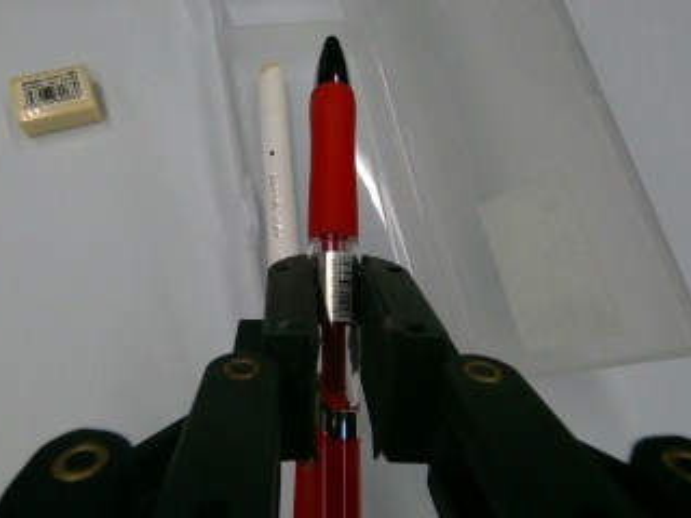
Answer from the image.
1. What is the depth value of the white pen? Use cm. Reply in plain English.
19.4 cm.
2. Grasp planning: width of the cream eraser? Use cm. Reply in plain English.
3.3 cm, roughly.
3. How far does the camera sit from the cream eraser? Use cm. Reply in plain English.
Around 19.6 cm.
